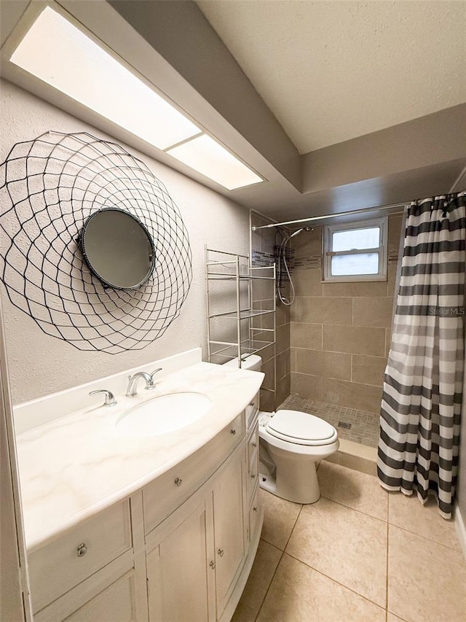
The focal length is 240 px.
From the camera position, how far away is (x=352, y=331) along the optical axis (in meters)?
2.60

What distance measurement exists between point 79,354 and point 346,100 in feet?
5.92

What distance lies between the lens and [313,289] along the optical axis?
2.78 m

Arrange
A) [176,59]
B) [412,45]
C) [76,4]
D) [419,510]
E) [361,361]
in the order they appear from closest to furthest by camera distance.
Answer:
[76,4] → [176,59] → [412,45] → [419,510] → [361,361]

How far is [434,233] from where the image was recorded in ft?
4.97

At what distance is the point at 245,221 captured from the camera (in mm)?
2123

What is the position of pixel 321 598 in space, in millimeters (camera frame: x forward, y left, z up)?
(1104, -407, -1319)

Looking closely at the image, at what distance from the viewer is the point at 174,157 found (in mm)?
1318

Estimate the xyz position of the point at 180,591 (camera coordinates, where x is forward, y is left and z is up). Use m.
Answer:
(0.78, 0.17, -0.91)

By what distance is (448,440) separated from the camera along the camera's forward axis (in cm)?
147

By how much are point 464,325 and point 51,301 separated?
7.15 feet

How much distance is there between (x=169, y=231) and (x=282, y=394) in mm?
2195

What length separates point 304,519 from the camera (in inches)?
59.0

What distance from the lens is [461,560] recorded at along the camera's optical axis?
125 centimetres

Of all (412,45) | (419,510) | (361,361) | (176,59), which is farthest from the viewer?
(361,361)

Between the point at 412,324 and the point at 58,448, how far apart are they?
1.94 meters

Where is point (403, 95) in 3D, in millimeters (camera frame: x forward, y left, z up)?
(1224, -870, 1098)

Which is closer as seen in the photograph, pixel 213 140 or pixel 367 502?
pixel 213 140

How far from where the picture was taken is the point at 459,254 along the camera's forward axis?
4.73 ft

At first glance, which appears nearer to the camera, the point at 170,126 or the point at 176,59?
the point at 176,59

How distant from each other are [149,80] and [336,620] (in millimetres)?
2250

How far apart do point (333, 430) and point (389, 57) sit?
6.47 ft

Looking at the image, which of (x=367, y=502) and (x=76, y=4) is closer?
(x=76, y=4)
